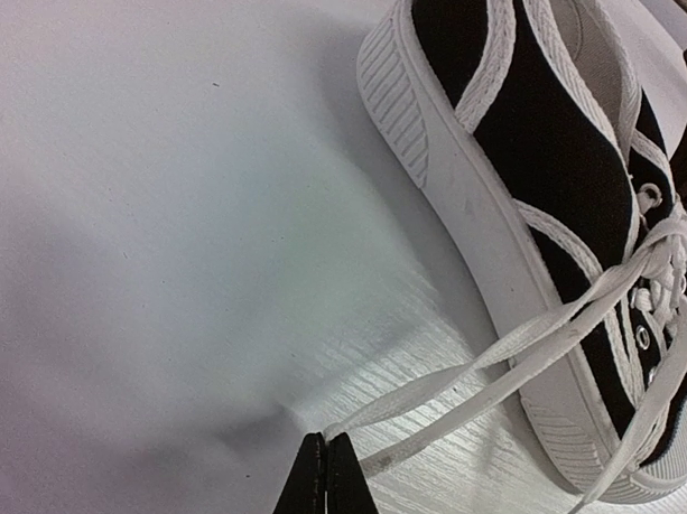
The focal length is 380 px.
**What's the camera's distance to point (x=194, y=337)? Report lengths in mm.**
107 mm

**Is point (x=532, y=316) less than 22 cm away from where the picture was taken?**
Yes

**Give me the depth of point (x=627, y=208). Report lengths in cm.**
8.8 cm

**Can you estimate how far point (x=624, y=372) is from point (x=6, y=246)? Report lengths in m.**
0.208 m

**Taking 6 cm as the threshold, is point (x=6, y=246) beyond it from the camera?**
Yes

